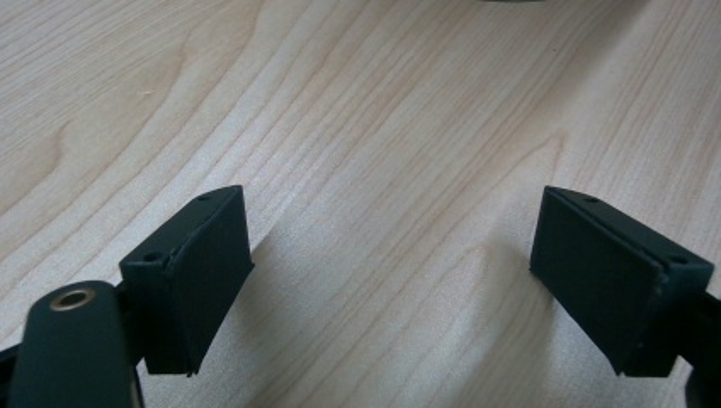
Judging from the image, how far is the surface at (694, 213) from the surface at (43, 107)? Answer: About 214mm, straight-line.
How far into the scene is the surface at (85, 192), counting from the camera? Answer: It's about 113mm away.
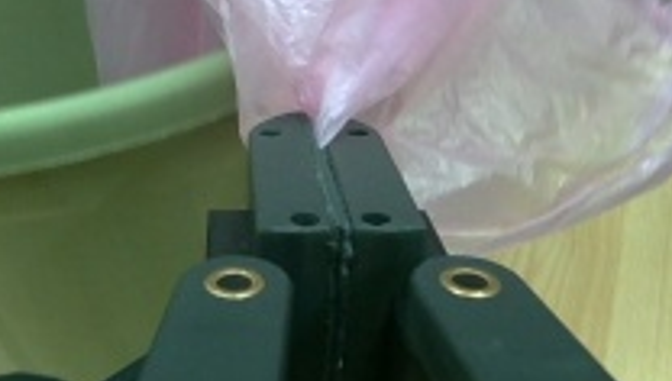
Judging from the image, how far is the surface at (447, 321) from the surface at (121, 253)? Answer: About 106mm, straight-line.
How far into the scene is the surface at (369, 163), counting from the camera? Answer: It's about 101mm away.
